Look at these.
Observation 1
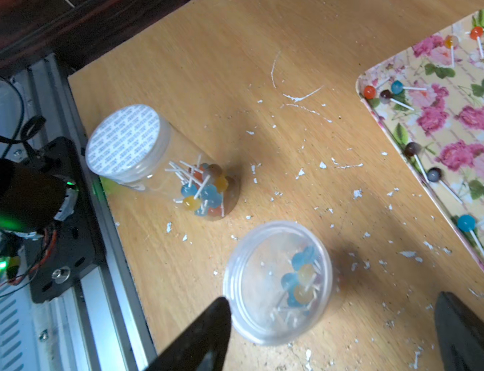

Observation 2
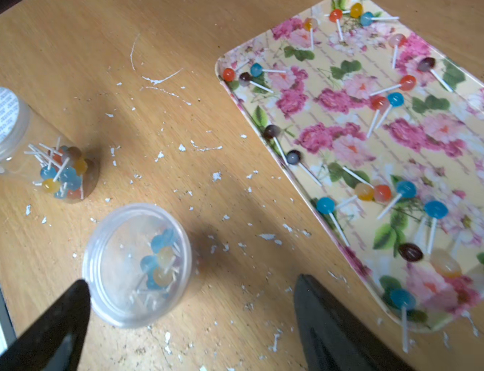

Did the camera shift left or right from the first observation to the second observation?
Right
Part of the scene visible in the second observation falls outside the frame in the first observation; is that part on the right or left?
Right
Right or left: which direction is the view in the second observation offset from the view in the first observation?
Right
